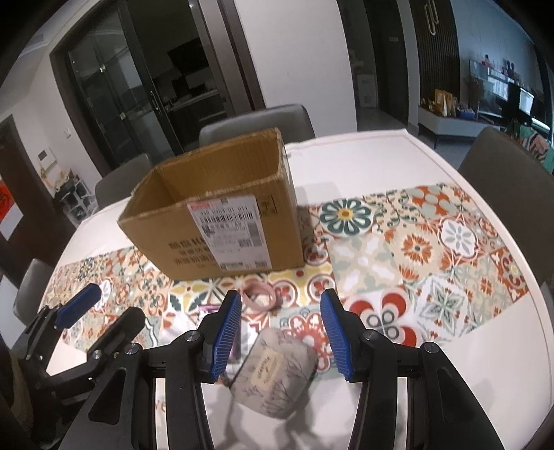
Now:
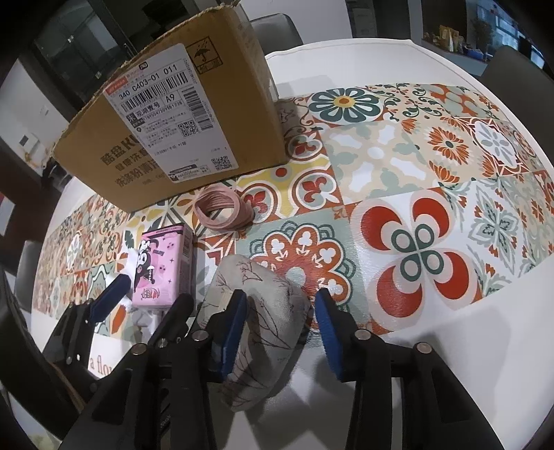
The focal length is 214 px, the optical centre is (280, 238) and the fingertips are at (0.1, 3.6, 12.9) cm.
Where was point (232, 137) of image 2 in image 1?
[272, 252]
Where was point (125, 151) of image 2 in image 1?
[192, 245]
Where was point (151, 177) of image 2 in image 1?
[206, 264]
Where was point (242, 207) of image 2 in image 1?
[277, 298]
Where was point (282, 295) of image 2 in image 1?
[305, 352]
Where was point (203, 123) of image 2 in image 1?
[256, 242]
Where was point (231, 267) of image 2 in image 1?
[270, 335]
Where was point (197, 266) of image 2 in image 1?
[241, 331]
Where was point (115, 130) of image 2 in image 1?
[189, 231]
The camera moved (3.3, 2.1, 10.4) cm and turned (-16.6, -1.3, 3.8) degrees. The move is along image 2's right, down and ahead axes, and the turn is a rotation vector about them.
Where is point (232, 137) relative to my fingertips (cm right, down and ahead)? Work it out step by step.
Match in image 1: (272, 252)
Lens distortion: too large to triangulate
Estimated depth ≈ 15.3 cm
Right of the camera ≈ -3.8 cm
Down from the camera ≈ -8.0 cm
From the fingertips = (right, down, depth) - fingertips = (-3.8, -8.0, 15.3) - (0.1, 3.6, 12.9) = (-3.9, -11.6, 2.4) cm
Is that point where the fingertips would close? no
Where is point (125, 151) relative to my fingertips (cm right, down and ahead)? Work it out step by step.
Match in image 1: (192, 245)
Lens distortion: too large to triangulate
Estimated depth ≈ 14.3 cm
Right of the camera ≈ -13.9 cm
Down from the camera ≈ -7.8 cm
From the fingertips = (right, down, depth) - fingertips = (-13.9, -7.8, 14.3) - (0.1, 3.6, 12.9) = (-14.0, -11.4, 1.4) cm
Is that point where the fingertips would close? no
